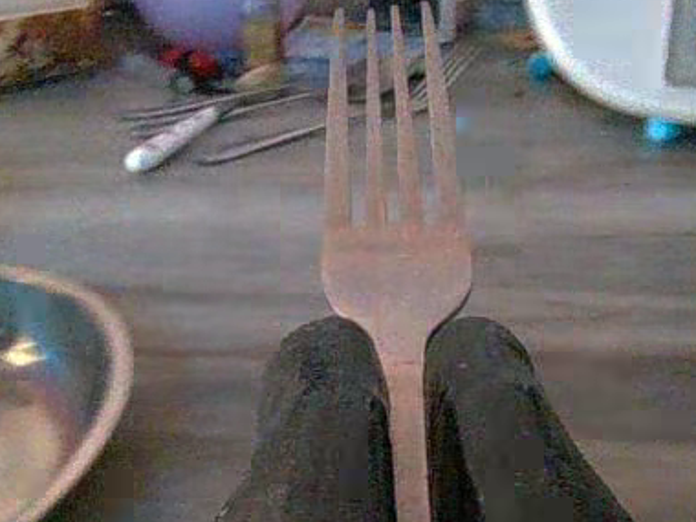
Work out how far the spot at pixel (438, 312) is from the camera's viewpoint. Report lengths in inches. 4.3 inches
Camera distance of the spot at pixel (656, 119)? Report lengths in inches. 15.8 inches
Please tell me the depth of the spot at pixel (213, 279) as seen from the camera. Report lengths in inches. 11.4 inches
